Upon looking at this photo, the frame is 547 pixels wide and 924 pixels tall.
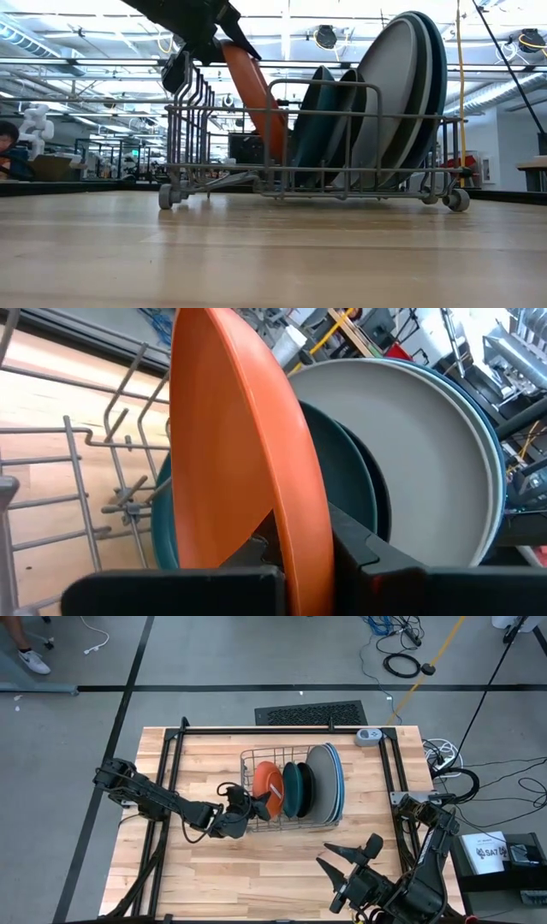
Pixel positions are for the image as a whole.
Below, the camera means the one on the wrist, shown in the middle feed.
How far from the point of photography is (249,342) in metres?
0.082

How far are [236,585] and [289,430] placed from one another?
4.6cm

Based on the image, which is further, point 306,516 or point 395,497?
point 395,497

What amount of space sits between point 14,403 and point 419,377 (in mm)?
369

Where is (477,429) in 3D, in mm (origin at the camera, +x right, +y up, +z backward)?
(172, 30, -234)

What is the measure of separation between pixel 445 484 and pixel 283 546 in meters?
0.234

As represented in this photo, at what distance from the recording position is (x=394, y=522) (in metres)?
0.251

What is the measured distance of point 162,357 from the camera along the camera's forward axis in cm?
42.5

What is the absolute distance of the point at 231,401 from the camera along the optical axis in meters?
0.154

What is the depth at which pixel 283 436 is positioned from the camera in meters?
0.071

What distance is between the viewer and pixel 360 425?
0.910 feet

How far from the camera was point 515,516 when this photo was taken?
397 mm

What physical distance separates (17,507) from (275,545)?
0.761 ft

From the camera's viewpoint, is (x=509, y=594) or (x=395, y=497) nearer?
(x=509, y=594)

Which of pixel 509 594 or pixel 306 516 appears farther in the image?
pixel 306 516

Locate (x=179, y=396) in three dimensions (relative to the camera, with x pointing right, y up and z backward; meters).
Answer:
(-0.065, 0.046, -0.188)

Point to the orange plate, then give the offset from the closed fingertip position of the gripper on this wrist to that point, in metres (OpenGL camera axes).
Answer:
[231,454], offset (-0.037, 0.025, -0.061)

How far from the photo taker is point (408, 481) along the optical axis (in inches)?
9.98
